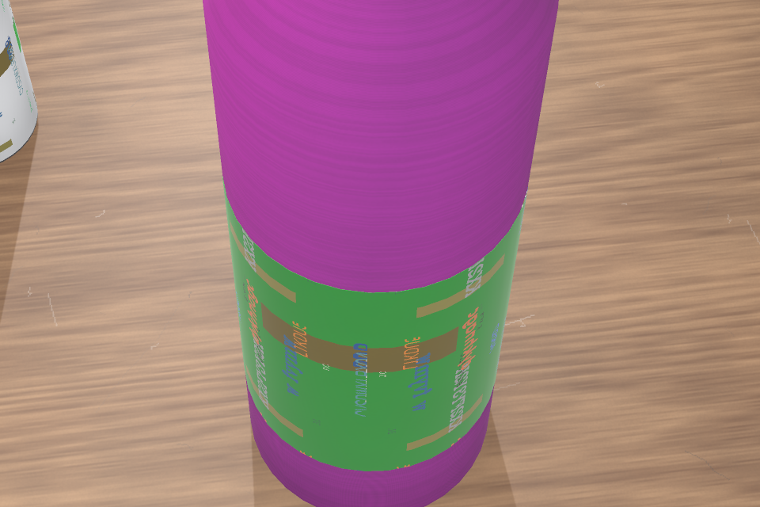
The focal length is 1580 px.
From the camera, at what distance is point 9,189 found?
24.91 inches

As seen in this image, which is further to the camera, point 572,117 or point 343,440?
point 572,117

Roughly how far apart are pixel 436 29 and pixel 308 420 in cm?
18.6

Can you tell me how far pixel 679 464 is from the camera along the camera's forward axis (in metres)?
0.573

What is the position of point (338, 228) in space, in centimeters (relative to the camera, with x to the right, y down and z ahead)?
(-1.1, -0.6, 40.4)

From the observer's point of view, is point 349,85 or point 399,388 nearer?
point 349,85

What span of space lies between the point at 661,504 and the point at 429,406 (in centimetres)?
11.8

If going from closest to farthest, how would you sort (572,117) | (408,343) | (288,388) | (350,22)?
1. (350,22)
2. (408,343)
3. (288,388)
4. (572,117)

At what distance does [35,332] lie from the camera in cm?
59.8

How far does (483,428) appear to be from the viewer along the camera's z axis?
558 millimetres

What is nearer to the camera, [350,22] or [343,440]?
[350,22]

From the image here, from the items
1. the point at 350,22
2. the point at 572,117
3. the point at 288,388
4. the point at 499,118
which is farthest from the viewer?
the point at 572,117

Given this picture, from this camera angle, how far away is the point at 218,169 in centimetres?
64.0

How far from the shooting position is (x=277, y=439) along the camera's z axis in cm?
53.6

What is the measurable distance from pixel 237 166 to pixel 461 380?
11.8 centimetres

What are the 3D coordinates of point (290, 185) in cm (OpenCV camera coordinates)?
(-2.3, -1.7, 39.7)

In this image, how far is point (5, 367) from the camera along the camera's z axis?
1.934 feet

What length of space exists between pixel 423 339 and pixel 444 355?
1.7 cm

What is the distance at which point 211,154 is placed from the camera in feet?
2.113

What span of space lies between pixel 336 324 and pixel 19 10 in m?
0.304

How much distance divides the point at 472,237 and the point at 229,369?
7.65 inches

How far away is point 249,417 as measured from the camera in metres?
0.580

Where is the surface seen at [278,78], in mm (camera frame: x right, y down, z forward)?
(-24, -40, 365)
